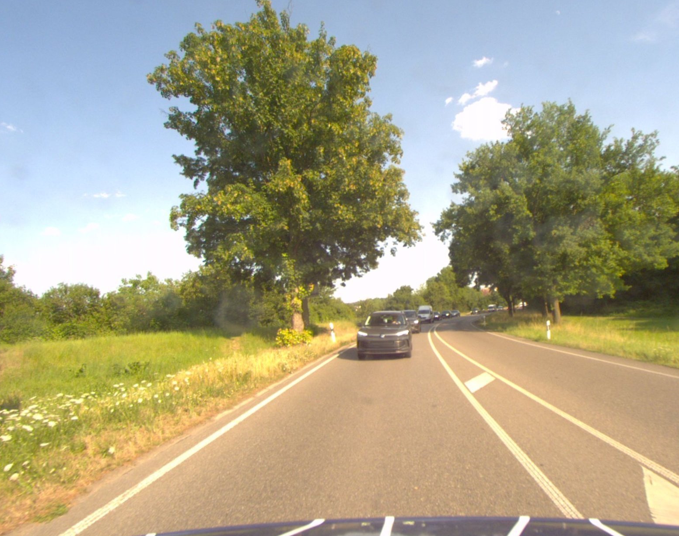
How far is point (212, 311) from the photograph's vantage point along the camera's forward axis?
34.5m

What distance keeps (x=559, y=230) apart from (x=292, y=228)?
1707 centimetres

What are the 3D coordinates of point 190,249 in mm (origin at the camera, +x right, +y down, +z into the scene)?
(-7910, -846, 23185)

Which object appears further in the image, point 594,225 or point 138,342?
point 594,225

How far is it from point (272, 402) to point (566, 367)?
7.86 metres

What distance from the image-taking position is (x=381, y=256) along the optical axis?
21.5 metres

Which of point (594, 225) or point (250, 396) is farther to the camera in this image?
point (594, 225)

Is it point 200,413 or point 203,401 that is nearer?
point 200,413

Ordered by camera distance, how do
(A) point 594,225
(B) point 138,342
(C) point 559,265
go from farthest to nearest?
(A) point 594,225 > (C) point 559,265 > (B) point 138,342

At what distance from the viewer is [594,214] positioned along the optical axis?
2467 centimetres

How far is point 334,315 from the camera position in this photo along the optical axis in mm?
50174

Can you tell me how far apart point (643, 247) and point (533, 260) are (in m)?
7.08

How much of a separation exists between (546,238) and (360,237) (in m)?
15.4

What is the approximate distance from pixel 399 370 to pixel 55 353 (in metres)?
11.5

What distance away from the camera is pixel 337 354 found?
1633 cm

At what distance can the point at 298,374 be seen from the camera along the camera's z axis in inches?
437

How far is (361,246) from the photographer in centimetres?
2125

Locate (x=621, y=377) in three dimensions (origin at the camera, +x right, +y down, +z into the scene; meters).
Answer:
(6.54, 2.50, 8.22)

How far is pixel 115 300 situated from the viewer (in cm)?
2961

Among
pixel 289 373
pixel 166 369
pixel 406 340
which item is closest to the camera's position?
pixel 289 373

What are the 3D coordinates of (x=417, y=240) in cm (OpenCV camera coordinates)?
(396, -133, 1966)

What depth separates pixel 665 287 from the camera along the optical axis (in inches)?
1788

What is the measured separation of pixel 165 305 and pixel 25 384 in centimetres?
2325
